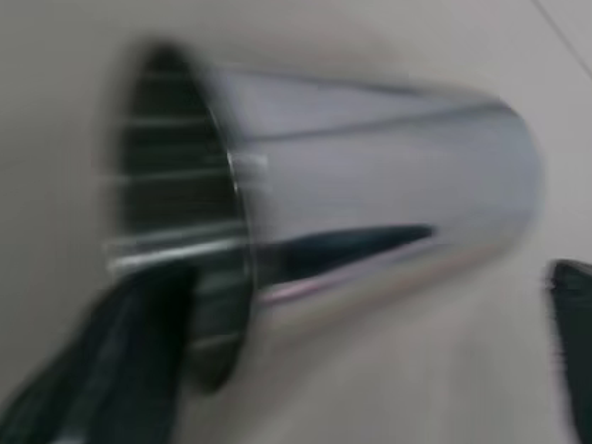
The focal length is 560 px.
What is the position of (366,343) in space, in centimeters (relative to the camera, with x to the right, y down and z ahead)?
(1.7, 2.9, 13.4)

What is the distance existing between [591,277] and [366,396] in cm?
6.1

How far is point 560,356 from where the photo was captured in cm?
9.2

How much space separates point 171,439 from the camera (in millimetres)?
82

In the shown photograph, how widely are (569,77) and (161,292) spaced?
0.208 meters

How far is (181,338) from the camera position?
86 millimetres

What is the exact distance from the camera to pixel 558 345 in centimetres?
9.3

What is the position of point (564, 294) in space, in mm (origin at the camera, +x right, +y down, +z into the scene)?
(45, 12, 93)

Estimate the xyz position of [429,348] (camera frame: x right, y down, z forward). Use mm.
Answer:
(33, 31, 138)

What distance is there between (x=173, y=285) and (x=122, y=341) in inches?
0.66

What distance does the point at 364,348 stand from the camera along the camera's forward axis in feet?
0.436

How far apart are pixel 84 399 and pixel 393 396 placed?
85mm

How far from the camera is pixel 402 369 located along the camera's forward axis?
0.440 feet

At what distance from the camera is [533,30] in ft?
0.740

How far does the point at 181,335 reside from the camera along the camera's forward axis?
8.6 cm

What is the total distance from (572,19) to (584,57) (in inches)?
0.78

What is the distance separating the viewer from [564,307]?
93mm
